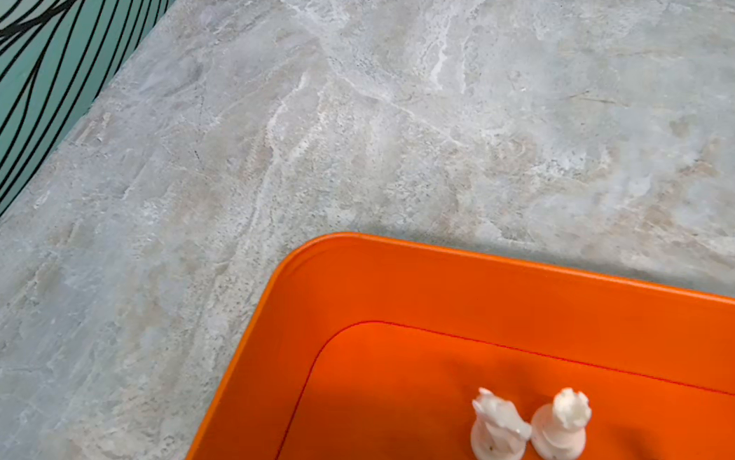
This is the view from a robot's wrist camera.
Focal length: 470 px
<question>Point x=443, y=235 — depth? Measure in cm. A rough figure will do. Tell me briefly.</question>
<answer>I'd say 21 cm.</answer>
<question>Which of these two is further from the camera: point x=167, y=129, point x=633, y=305? Tell me briefly.</question>
<answer>That's point x=167, y=129.</answer>
<question>Looking at this photo, what's the depth of point x=599, y=397? Measure in cm. A rough figure will do. Tell me briefly.</question>
<answer>16 cm, roughly.</answer>
<question>Report the depth value at point x=141, y=97. Measure in cm. A rough figure will do. Tell me briefly.</question>
<answer>That's 31 cm.</answer>
<question>Estimate the real-world distance between point x=599, y=397 and point x=384, y=355. Measure in cm. A rough figure will do. Tell me briefly.</question>
<answer>I get 8 cm.</answer>
<question>distance camera point x=384, y=355
Measure in cm. A rough figure will do. Tell me briefly.</question>
<answer>I'd say 18 cm.</answer>
<question>Give an estimate of the distance between point x=443, y=235 and point x=239, y=36. Measure in cm. A rough figure will do. Tell me briefly.</question>
<answer>Estimated: 21 cm.</answer>
